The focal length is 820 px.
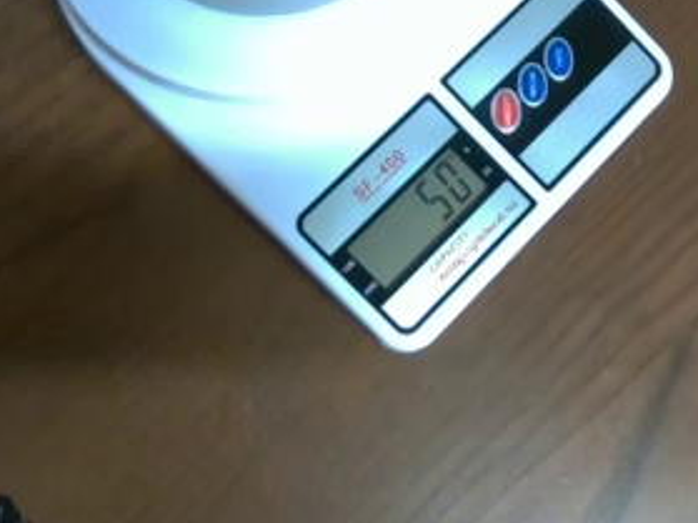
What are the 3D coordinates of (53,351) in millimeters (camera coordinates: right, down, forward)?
(-101, 31, 292)

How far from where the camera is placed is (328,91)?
0.282m

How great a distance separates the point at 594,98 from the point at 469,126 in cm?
4.9

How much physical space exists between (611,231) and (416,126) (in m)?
0.084

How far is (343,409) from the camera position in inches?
11.30

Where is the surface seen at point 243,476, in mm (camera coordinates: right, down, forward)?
(-35, 74, 283)

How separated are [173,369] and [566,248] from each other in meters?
0.148

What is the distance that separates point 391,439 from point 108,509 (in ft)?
0.321

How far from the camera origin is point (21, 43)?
0.315 m

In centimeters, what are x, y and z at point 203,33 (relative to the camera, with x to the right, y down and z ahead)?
(-4.7, -7.4, 27.3)

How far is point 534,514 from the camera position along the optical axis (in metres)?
0.279

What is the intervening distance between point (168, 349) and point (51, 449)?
5.1 cm

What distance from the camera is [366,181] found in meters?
0.281

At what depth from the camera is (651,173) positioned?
30.3cm

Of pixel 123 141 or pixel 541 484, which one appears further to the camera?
pixel 123 141

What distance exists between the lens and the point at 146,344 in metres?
0.292

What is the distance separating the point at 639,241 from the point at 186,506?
18.8 cm

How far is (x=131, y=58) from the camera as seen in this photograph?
10.80 inches

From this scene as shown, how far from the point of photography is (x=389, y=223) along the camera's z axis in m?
0.280
